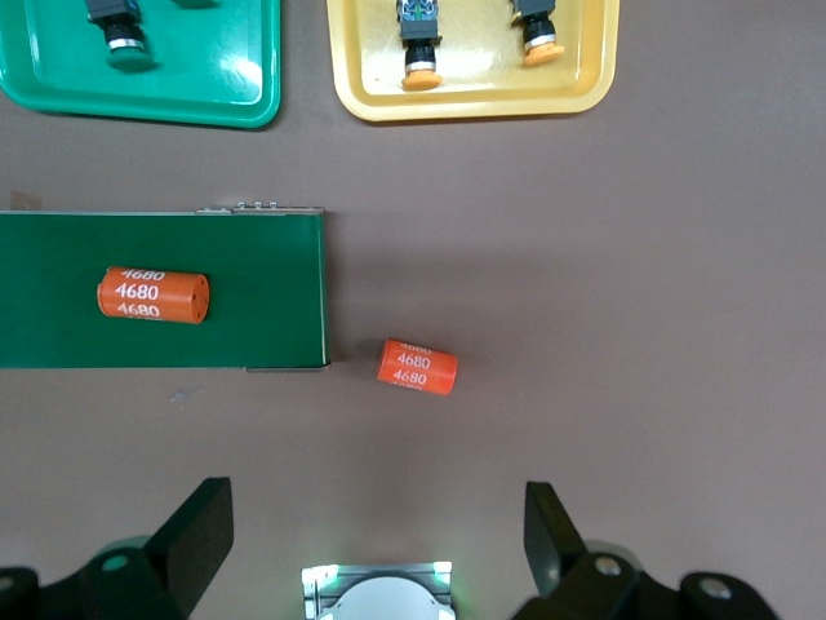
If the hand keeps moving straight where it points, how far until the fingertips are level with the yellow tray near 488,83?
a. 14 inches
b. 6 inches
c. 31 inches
a.
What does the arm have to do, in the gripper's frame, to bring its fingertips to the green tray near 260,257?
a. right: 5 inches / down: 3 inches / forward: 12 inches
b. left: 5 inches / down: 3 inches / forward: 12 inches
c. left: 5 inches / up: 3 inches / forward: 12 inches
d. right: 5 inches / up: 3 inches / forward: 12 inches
c.
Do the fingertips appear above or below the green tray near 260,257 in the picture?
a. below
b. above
a.
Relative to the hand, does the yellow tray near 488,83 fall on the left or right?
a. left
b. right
b.
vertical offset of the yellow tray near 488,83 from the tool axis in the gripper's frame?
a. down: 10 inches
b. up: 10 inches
b.
